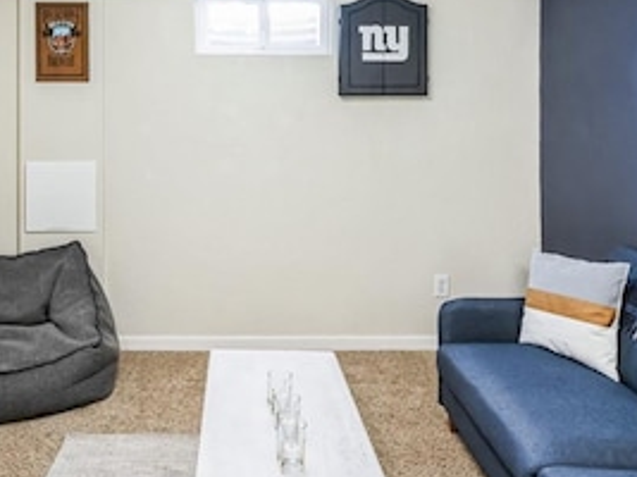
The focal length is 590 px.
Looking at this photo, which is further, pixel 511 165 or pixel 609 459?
pixel 511 165

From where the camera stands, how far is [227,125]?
12.0 ft

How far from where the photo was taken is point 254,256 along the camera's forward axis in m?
3.82

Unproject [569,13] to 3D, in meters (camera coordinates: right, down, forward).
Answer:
(1.42, -1.32, 3.43)

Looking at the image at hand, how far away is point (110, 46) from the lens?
136 inches

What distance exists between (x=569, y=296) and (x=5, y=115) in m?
3.28

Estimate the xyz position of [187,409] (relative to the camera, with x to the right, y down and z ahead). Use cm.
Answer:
(-69, 83, 312)

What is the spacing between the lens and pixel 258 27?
3565 mm

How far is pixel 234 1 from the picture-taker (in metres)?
3.52

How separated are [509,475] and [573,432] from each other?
33cm

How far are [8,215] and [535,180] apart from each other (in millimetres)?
3358

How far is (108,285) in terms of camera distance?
3.72m

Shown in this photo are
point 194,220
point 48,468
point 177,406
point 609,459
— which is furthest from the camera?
point 194,220

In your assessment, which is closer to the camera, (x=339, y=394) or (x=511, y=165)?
(x=339, y=394)

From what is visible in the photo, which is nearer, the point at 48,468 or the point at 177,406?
the point at 48,468

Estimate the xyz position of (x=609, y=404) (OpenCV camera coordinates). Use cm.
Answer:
(100, 55, 239)

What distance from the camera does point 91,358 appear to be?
303 cm

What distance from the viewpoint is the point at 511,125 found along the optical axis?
388 cm

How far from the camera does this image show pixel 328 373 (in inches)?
101

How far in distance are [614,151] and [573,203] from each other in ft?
1.61

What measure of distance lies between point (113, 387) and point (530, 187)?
2786 millimetres

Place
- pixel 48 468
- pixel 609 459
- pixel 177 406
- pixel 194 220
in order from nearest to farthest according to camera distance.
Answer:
pixel 609 459
pixel 48 468
pixel 177 406
pixel 194 220

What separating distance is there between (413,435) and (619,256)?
1250mm
